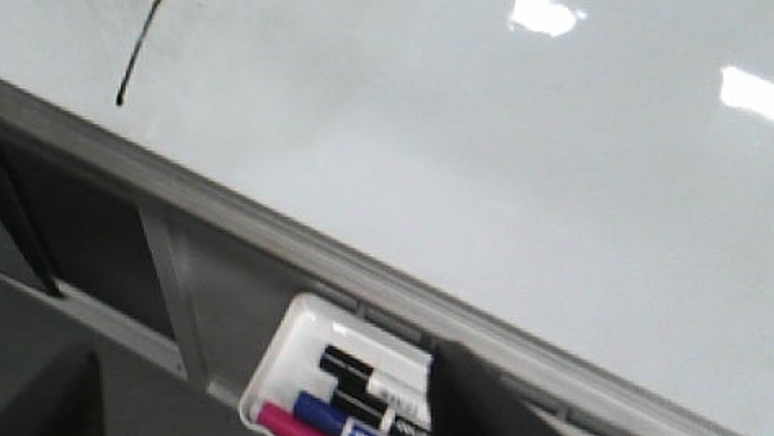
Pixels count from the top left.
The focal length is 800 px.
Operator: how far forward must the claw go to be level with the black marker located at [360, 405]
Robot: 0.282m
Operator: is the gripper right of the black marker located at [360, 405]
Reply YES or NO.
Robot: NO
